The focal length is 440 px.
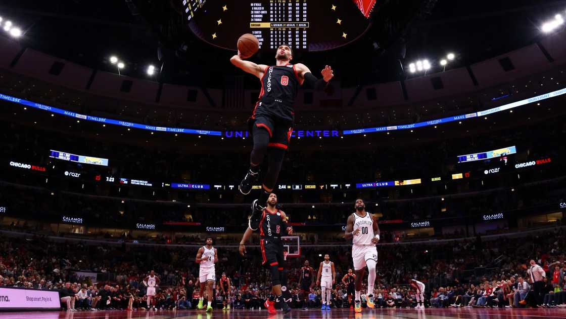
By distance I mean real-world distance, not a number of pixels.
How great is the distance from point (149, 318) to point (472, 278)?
31301 millimetres

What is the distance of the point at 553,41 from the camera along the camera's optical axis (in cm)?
3691

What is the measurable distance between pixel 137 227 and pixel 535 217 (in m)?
37.9

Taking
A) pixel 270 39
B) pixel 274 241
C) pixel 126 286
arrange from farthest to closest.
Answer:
pixel 126 286 → pixel 270 39 → pixel 274 241

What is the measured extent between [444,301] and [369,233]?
1772 centimetres

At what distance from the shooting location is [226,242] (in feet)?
147

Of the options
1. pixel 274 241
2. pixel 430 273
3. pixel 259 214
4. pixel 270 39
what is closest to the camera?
pixel 259 214

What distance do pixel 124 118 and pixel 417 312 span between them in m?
37.9

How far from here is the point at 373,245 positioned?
951 centimetres

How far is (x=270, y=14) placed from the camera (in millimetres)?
21594

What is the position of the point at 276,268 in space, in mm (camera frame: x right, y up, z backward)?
(-133, -2121, -8555)

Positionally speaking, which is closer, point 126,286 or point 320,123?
point 126,286

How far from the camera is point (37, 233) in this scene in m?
36.9

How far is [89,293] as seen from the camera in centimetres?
2266

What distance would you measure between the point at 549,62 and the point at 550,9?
22.2 ft

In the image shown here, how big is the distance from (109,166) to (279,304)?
40240 millimetres

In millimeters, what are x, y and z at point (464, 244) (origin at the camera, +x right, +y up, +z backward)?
(16417, -7716, -39812)

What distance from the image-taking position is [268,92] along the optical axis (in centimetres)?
644

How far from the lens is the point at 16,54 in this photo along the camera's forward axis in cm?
3706

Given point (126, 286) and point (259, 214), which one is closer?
point (259, 214)

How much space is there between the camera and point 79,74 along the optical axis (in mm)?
40375

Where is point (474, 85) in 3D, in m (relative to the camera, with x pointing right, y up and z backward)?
(17.98, 6.89, -41.19)

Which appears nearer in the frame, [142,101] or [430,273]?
[430,273]
